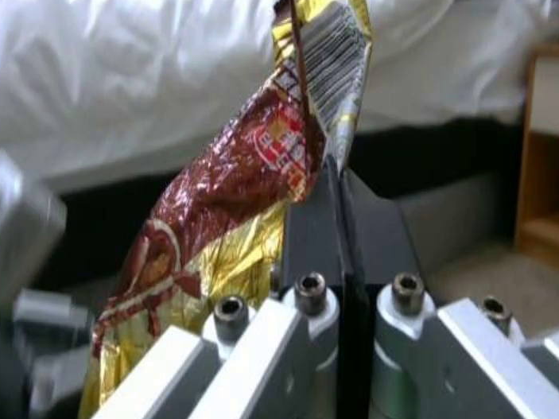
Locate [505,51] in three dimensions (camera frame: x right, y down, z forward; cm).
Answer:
(55.4, -29.2, 90.6)

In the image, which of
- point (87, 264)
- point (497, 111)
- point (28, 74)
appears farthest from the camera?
point (497, 111)

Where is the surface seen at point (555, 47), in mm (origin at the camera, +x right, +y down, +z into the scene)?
(652, -288, 861)

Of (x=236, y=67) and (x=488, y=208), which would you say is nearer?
(x=236, y=67)

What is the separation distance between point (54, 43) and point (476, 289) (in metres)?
0.900

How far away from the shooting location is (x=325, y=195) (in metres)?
0.124

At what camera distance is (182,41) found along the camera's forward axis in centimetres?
60.4

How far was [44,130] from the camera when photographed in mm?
558

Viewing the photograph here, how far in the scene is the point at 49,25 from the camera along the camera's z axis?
0.545m

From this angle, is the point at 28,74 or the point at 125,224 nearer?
the point at 28,74

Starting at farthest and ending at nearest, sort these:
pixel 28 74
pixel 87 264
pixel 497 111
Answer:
1. pixel 497 111
2. pixel 87 264
3. pixel 28 74

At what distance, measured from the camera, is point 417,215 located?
90.2 cm

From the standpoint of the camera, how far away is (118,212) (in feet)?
2.178

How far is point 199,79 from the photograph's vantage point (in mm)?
609

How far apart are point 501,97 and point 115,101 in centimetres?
86.8

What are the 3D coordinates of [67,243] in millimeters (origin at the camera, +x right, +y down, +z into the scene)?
(-340, 41, 646)

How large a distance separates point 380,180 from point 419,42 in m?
0.235

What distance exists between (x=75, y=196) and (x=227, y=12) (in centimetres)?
32.5

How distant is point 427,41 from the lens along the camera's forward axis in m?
0.815

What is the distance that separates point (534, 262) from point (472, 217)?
0.173 meters

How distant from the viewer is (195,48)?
60.9cm

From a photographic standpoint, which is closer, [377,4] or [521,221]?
[377,4]

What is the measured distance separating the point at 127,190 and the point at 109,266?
0.363ft
